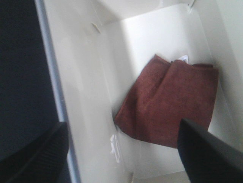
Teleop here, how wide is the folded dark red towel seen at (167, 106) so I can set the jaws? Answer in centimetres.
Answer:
I'd estimate 15.3 centimetres.
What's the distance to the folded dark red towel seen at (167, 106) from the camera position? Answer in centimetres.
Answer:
About 34.0 centimetres.
